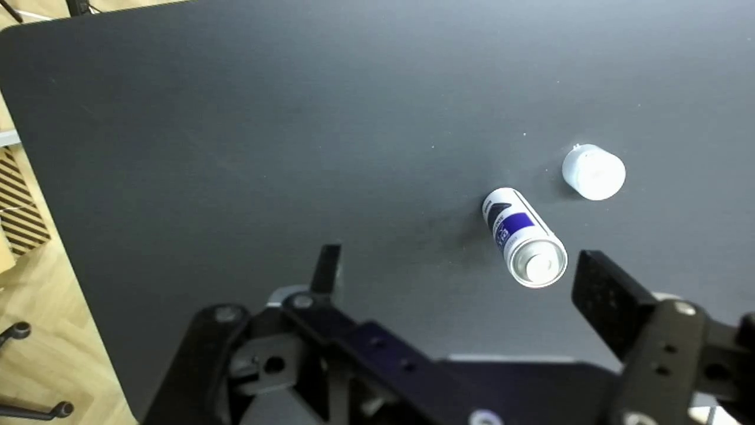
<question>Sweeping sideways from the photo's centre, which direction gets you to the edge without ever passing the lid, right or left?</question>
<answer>left</answer>
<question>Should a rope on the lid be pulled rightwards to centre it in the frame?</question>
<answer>no</answer>
